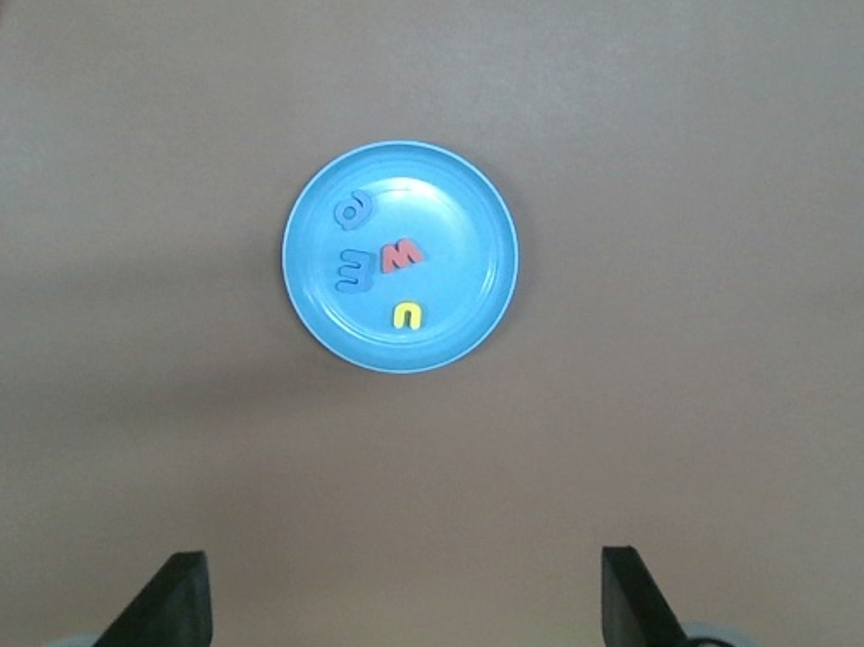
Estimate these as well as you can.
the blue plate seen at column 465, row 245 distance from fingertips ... 43.3 cm
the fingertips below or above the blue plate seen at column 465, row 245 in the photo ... below
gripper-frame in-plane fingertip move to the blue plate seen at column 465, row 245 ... 2.7 cm to the right; 7.2 cm up
